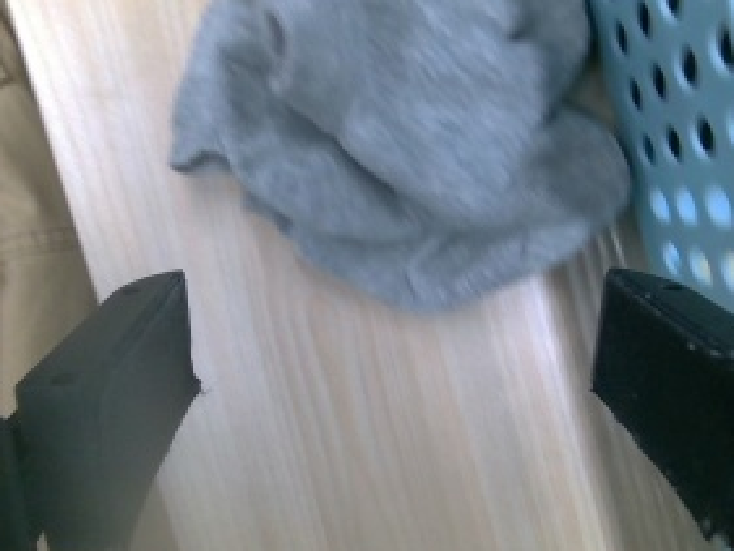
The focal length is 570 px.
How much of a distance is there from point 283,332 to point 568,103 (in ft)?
0.373

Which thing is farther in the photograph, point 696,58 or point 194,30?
point 194,30

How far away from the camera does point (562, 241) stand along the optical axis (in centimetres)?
16.1

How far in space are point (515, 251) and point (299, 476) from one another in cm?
10.5

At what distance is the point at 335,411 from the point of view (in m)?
0.192

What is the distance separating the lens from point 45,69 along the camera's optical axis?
0.184 m

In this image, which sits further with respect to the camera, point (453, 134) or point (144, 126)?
point (144, 126)

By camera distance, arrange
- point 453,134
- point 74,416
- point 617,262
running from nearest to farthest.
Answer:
point 74,416 < point 453,134 < point 617,262

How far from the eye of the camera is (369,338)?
0.188 meters

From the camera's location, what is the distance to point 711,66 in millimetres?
111

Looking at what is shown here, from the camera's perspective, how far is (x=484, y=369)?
186 mm

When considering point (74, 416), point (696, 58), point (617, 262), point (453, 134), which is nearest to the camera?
point (74, 416)

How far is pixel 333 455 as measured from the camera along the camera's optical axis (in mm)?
194

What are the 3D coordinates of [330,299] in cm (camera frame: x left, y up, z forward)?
(1.2, -0.8, 18.7)

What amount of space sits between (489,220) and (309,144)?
2.23 inches

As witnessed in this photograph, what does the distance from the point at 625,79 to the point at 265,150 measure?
3.98 inches

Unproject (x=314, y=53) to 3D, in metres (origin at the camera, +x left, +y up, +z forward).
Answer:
(0.015, 0.063, 0.159)

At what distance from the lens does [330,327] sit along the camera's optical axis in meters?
0.188

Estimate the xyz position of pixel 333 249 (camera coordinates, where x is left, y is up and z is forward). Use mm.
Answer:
(11, 8, 176)

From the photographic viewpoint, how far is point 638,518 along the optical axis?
0.188 metres

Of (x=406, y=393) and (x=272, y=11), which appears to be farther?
(x=406, y=393)

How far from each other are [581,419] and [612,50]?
112 mm

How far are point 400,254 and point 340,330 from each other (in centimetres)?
3.4
